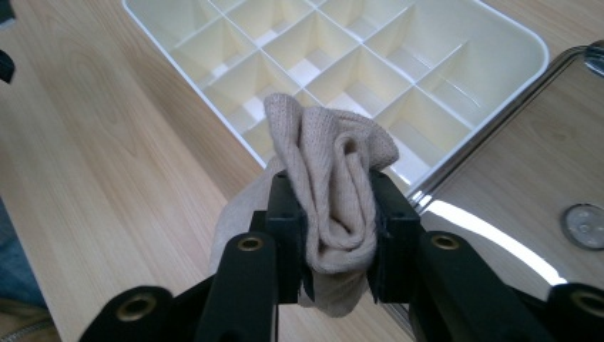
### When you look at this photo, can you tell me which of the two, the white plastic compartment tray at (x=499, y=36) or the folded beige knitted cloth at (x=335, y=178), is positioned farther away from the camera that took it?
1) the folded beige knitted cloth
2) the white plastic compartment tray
2) the white plastic compartment tray

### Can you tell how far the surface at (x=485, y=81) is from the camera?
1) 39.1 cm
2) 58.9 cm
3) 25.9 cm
3) 25.9 cm

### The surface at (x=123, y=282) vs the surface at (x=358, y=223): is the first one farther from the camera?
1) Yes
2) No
1) Yes

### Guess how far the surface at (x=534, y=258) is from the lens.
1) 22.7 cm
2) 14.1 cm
1) 22.7 cm

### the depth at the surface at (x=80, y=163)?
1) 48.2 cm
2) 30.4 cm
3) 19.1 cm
2) 30.4 cm

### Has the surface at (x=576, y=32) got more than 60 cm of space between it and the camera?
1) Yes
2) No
2) No

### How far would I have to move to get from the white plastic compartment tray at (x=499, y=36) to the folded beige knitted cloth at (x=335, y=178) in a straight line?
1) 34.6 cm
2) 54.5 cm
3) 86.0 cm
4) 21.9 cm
4) 21.9 cm

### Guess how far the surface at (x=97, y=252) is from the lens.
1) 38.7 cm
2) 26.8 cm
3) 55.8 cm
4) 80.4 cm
2) 26.8 cm

